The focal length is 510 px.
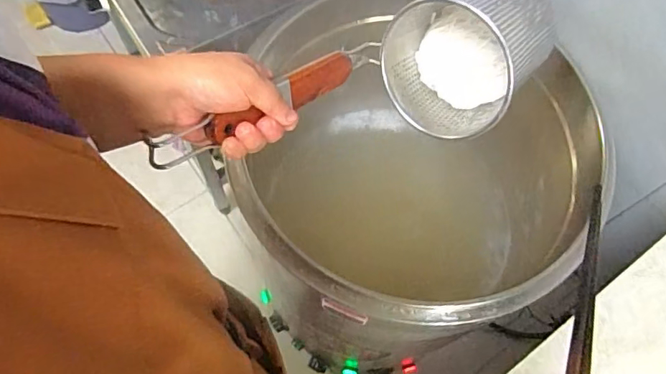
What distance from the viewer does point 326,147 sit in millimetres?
1046

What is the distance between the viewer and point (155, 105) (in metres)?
0.35

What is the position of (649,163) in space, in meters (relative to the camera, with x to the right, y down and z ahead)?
(0.613, -0.046, 0.977)

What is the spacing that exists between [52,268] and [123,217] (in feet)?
0.15

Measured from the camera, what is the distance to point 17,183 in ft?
0.57

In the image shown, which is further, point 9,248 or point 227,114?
point 227,114

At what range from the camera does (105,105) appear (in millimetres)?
350

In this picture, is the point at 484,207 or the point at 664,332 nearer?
the point at 664,332

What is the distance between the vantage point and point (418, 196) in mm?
1009

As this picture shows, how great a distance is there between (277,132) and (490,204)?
0.64 meters

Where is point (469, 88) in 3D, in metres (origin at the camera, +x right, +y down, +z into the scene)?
(0.138, -0.099, 0.512)

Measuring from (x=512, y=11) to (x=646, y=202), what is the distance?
0.75 metres

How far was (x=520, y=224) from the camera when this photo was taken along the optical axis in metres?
0.92

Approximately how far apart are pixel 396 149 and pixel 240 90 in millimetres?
681

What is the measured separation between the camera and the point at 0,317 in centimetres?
14.9

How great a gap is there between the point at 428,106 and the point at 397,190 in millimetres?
519

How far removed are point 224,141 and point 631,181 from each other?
0.93m

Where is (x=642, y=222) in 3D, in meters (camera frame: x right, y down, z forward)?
(0.615, 0.069, 1.002)

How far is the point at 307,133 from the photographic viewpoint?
1.05m

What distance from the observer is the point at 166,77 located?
13.77 inches

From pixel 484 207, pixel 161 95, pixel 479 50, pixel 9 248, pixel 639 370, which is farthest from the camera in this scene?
pixel 484 207

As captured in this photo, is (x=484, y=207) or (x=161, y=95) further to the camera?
(x=484, y=207)

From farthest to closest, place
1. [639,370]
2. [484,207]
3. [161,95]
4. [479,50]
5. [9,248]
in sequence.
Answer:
[484,207] > [639,370] > [479,50] > [161,95] > [9,248]
